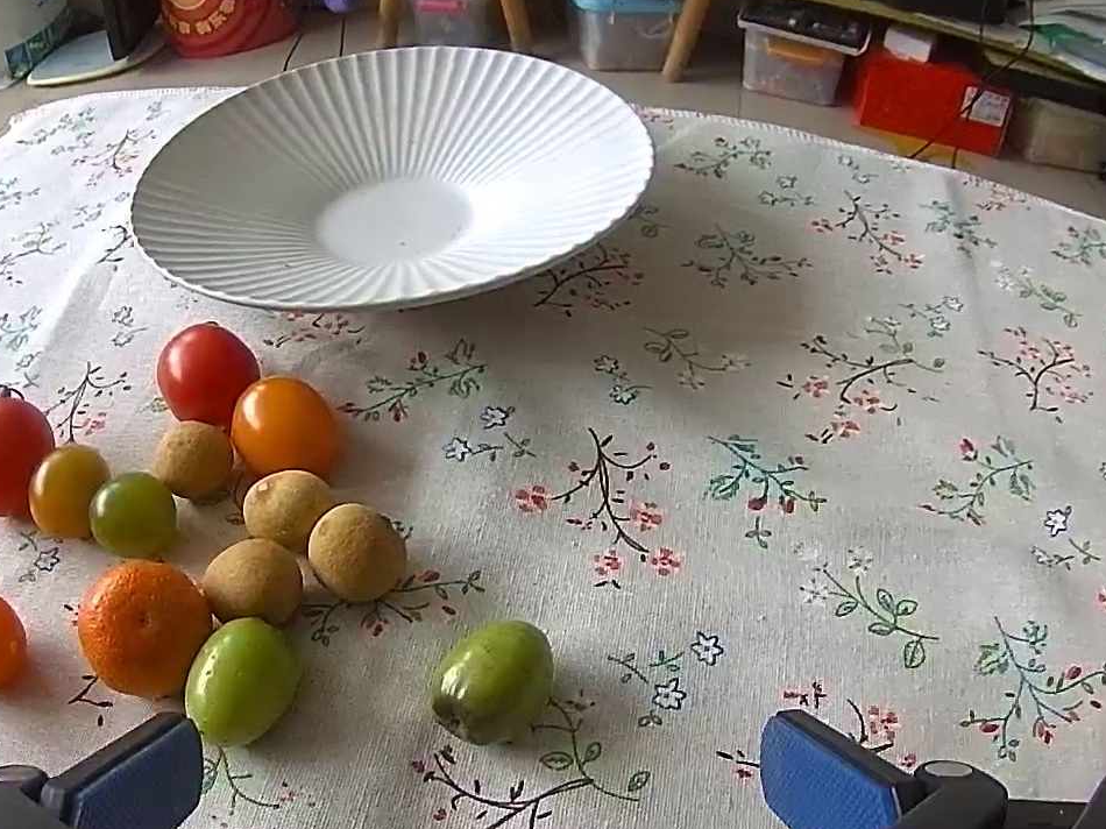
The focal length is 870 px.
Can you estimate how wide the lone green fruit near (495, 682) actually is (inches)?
1.0 inches
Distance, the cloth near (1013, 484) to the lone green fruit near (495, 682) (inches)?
7.5 inches
